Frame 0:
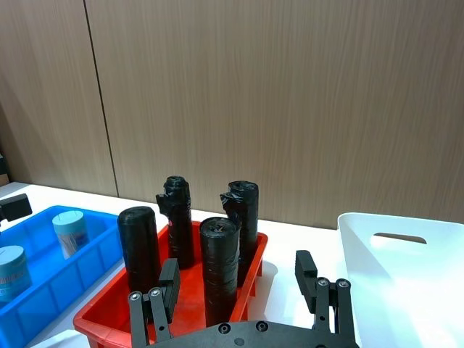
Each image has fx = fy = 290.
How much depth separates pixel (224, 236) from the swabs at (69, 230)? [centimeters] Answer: 18.6 centimetres behind.
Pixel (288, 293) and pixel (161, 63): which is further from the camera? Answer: The more distant is pixel (161, 63).
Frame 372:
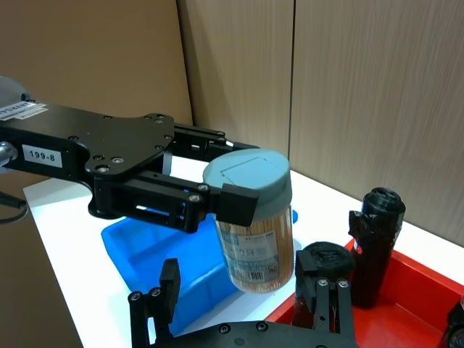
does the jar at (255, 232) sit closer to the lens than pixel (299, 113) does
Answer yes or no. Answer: yes
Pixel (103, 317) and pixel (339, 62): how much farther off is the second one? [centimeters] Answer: Close to 11.2 centimetres.
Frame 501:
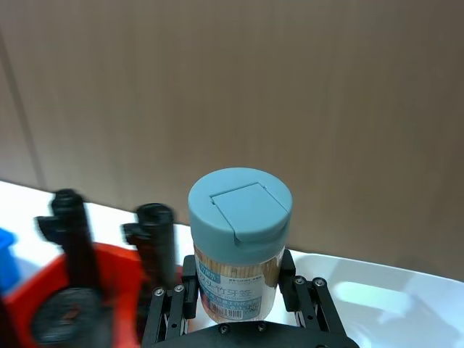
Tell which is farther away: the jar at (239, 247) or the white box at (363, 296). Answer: The white box sits farther back.
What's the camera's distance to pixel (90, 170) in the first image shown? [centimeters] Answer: It's roughly 76.6 centimetres from the lens.
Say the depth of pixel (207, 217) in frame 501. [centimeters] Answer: I'd say 11.4 centimetres.
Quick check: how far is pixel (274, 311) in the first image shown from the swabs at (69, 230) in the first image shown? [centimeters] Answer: Roughly 36.2 centimetres.
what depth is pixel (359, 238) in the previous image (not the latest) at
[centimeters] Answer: Around 32.0 centimetres.
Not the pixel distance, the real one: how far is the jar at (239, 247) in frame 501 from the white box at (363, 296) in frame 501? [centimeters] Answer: About 28.0 centimetres, straight-line.
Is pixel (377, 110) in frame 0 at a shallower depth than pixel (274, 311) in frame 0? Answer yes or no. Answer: no
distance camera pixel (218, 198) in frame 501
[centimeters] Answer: It's about 12.5 centimetres away.
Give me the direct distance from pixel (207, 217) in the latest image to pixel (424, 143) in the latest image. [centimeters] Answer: I'd say 36.4 centimetres.
